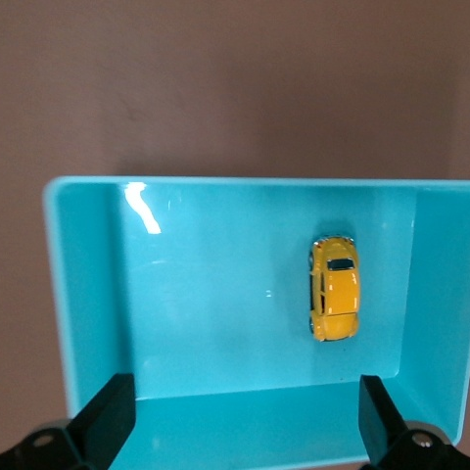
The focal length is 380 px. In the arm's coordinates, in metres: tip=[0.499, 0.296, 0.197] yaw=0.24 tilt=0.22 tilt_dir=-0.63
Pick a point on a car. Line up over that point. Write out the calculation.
Car: at (335, 301)
Going straight down, the gripper lands at: (230, 251)
Error right in the image ≈ 0.089 m
Error up in the image ≈ -0.037 m
Image right, in the arm's axes = (cos(yaw), sin(yaw)) = (cos(0.24), sin(0.24)) = (0.971, 0.238)
Image up, in the arm's axes = (-sin(yaw), cos(yaw)) = (-0.238, 0.971)
Move = error right × image right + error up × image up = 0.089 × (0.971, 0.238) + (-0.037) × (-0.238, 0.971) = (0.095, -0.015) m
Target = tip + move = (0.499, 0.296) + (0.095, -0.015) = (0.594, 0.281) m
Distance to move = √(0.095² + (-0.015)²) = 0.096 m
Lined up before moving (within 0.02 m)? 0.096 ≥ 0.02, so no
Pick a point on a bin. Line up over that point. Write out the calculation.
Bin: at (446, 295)
Going straight down, the gripper lands at: (230, 251)
Error right in the image ≈ 0.189 m
Error up in the image ≈ -0.036 m
Image right, in the arm's axes = (cos(yaw), sin(yaw)) = (cos(0.24), sin(0.24)) = (0.971, 0.238)
Image up, in the arm's axes = (-sin(yaw), cos(yaw)) = (-0.238, 0.971)
Move = error right × image right + error up × image up = 0.189 × (0.971, 0.238) + (-0.036) × (-0.238, 0.971) = (0.192, 0.010) m
Target = tip + move = (0.499, 0.296) + (0.192, 0.010) = (0.691, 0.306) m
Distance to move = √(0.192² + 0.010²) = 0.192 m
Lined up before moving (within 0.02 m)? 0.192 ≥ 0.02, so no
